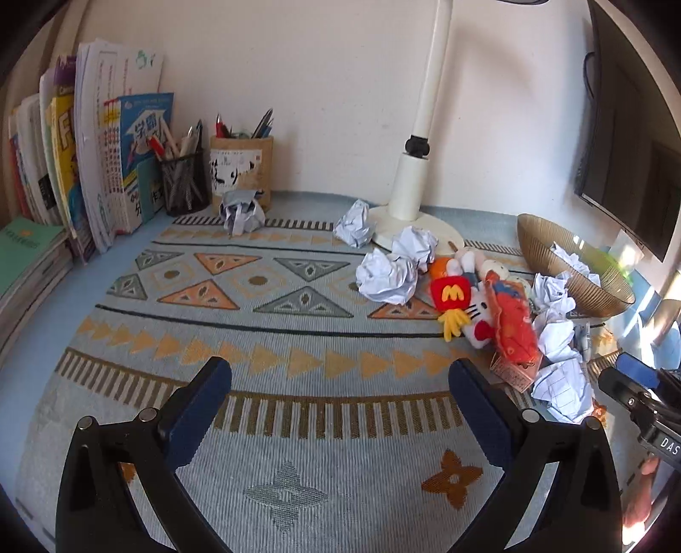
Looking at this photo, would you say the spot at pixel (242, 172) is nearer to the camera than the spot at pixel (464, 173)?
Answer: Yes.
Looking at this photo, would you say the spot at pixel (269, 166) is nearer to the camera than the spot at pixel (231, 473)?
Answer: No.
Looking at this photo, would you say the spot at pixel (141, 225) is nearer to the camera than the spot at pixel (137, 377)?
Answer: No.
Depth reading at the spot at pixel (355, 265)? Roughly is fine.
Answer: 12 in.
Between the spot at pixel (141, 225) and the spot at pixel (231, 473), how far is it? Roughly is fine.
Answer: 15 in.
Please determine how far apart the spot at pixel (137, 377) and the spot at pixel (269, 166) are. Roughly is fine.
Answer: 13 in.
